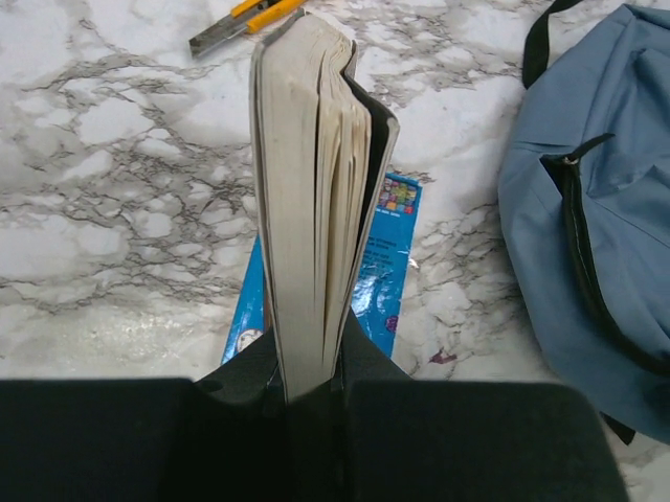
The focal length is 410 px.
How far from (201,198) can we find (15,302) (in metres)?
0.16

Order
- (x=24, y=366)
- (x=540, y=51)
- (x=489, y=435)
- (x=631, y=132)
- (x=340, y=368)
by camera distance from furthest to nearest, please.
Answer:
(x=540, y=51) → (x=631, y=132) → (x=24, y=366) → (x=340, y=368) → (x=489, y=435)

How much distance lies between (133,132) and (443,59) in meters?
0.32

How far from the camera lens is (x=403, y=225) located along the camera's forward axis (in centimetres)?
35.9

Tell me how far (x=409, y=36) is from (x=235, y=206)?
0.863 feet

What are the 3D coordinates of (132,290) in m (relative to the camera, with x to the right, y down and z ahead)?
(-0.163, 0.027, 0.323)

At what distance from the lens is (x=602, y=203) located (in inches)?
14.16

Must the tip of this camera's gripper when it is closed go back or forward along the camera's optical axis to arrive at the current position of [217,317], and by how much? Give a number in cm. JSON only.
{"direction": "forward", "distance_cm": 18.4}

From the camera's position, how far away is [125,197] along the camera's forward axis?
1.101ft

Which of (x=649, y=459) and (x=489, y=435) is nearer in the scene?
(x=489, y=435)

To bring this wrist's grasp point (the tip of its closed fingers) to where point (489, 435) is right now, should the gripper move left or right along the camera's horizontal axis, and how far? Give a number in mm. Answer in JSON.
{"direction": "right", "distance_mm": 18}

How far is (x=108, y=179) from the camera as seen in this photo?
33.5cm

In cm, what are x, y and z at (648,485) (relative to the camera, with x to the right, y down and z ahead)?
(29.9, 22.2, 39.3)

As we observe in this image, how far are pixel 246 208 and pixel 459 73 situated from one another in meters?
0.27

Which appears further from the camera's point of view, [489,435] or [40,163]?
[40,163]

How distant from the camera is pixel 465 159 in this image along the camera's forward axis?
1.367 ft

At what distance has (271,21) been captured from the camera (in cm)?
39.2

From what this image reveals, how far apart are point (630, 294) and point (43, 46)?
20.38 inches

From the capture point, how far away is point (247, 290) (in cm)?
32.3

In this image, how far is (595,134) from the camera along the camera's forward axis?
379 mm

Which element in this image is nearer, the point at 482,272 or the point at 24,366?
the point at 24,366

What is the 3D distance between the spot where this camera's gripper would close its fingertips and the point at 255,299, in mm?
183

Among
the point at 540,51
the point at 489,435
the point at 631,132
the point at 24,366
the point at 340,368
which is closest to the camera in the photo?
the point at 489,435

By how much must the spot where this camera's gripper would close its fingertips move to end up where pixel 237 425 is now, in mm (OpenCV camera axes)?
(-4, 0, -104)

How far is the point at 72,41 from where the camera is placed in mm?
350

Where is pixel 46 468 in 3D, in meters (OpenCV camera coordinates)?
(-0.021, 0.015, 0.029)

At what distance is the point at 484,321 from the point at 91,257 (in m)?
0.34
